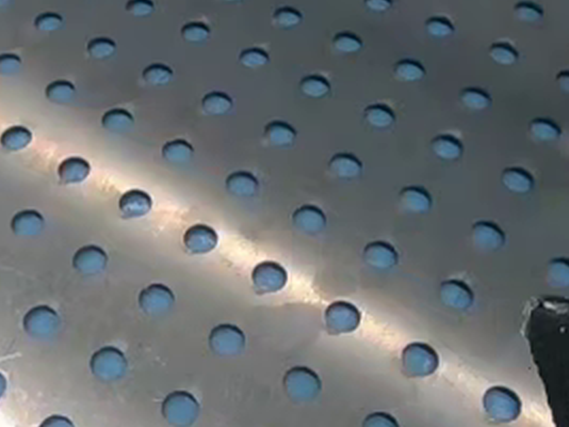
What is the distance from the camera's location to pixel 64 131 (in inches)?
7.42

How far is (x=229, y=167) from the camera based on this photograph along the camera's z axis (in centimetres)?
18.7

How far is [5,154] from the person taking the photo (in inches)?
7.20

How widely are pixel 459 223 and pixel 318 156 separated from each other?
0.033m

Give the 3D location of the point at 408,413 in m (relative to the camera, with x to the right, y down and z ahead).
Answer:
(0.022, 0.037, 0.160)

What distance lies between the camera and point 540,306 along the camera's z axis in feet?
0.348

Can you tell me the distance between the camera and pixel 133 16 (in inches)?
8.31

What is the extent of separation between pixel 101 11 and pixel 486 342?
12.1 cm

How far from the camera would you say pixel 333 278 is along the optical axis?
0.572 feet

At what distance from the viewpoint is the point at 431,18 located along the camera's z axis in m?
0.221

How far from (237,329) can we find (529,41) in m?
0.108

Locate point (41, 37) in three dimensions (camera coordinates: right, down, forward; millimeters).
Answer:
(-60, -44, 204)

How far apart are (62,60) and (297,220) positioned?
0.231ft

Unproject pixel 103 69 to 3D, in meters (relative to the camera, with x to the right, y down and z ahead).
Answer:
(-0.044, -0.035, 0.200)

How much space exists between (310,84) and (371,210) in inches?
1.52

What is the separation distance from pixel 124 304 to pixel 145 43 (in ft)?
0.237

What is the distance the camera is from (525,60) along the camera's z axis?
0.703 feet

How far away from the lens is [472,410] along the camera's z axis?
0.162m
